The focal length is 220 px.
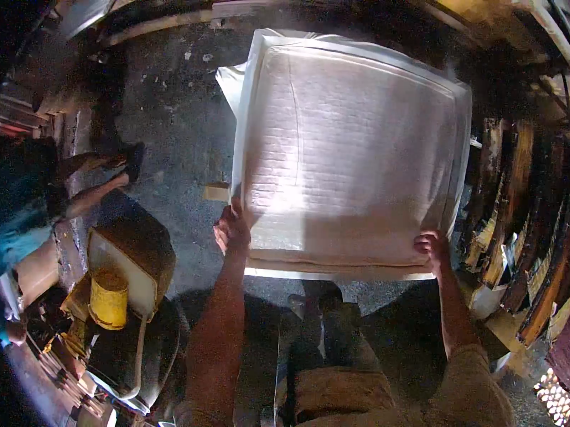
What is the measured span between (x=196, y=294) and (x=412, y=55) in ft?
4.97

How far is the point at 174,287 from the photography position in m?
1.22

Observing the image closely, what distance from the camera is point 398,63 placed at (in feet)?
1.23

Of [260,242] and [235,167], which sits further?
[260,242]

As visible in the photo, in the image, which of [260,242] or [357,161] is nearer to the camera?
[357,161]

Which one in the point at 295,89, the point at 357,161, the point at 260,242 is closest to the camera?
the point at 295,89

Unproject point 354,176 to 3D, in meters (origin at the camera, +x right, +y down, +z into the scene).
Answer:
(0.159, -0.086, 0.487)

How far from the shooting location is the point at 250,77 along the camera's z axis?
1.258 feet

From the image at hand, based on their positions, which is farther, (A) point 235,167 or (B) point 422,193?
(B) point 422,193

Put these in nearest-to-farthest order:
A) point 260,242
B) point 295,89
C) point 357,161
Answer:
1. point 295,89
2. point 357,161
3. point 260,242

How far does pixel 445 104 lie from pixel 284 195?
0.49 meters

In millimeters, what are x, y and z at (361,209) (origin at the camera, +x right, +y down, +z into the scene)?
(183, -9, 506)

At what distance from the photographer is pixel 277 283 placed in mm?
1193

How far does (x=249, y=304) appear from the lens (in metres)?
1.23

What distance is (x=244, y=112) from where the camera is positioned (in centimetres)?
40.9

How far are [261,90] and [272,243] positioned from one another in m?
0.35

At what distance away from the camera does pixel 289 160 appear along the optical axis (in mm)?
479

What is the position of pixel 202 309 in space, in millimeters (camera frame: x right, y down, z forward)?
(-557, 625, 1279)

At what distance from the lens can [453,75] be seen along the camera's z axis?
0.35m

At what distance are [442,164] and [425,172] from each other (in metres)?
0.06

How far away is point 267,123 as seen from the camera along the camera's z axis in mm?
451

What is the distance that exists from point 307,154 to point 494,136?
0.63m

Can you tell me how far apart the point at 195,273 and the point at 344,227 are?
102.0 cm
